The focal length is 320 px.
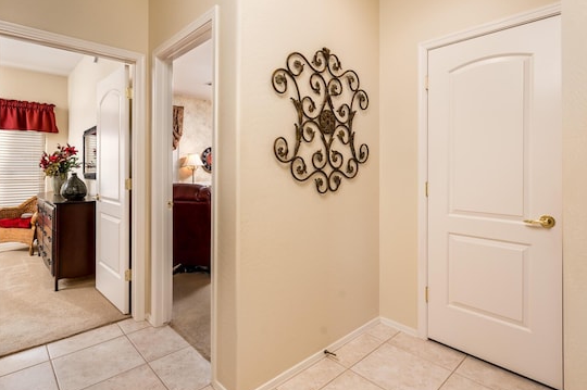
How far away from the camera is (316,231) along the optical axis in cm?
201

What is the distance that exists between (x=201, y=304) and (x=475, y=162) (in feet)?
8.08

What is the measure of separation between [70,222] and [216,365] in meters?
2.37

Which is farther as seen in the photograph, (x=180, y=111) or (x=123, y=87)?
(x=180, y=111)

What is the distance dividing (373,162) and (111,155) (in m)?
2.25

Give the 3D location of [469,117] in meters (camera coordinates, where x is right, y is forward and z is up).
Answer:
(1.12, 2.02, 0.49)

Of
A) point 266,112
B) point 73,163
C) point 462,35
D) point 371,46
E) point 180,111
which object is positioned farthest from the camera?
point 180,111

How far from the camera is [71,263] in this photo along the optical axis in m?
3.17

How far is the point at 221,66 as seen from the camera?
1692mm

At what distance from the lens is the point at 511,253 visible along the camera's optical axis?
74.7 inches

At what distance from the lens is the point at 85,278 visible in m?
3.49

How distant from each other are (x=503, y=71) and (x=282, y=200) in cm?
152

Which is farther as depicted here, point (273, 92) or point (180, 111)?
point (180, 111)

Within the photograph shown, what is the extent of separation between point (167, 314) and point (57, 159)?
2.48 meters

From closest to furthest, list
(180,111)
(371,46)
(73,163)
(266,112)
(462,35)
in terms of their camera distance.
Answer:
(266,112)
(462,35)
(371,46)
(73,163)
(180,111)

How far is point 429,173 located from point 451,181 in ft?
0.52

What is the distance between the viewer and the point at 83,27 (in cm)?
220

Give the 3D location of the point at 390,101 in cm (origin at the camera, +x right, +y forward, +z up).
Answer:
(74, 242, 72)

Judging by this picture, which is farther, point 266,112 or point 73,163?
point 73,163

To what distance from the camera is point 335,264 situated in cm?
215

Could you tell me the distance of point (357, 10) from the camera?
225 cm

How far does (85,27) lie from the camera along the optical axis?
2.21m

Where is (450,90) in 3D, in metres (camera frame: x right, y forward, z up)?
(1.04, 2.09, 0.69)
